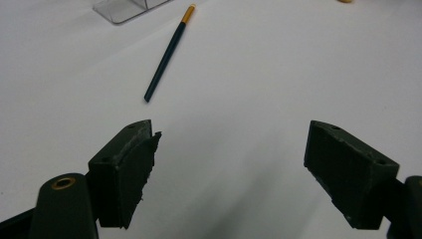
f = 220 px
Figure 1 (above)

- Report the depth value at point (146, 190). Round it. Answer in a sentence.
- The estimated depth of point (146, 190) from the camera is 5 inches.
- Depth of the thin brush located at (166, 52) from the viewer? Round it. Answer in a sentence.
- The thin brush located at (166, 52) sits 8 inches from the camera.
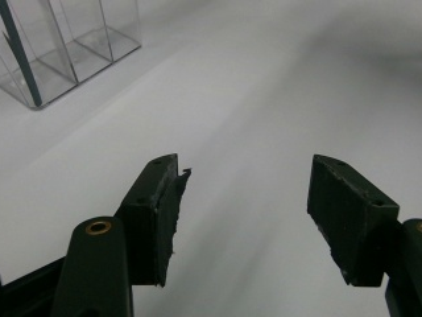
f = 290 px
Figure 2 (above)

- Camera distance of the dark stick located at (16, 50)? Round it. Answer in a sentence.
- The range from the camera to the dark stick located at (16, 50) is 8 inches.
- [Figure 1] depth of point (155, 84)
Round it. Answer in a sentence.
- Measured from the camera, point (155, 84) is 7 inches away.
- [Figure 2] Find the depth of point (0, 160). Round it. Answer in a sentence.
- Point (0, 160) appears at a camera distance of 8 inches.
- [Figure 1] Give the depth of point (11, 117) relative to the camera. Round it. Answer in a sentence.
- Measured from the camera, point (11, 117) is 7 inches away.
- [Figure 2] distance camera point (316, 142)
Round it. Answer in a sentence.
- From where the picture was taken, point (316, 142) is about 10 inches away.
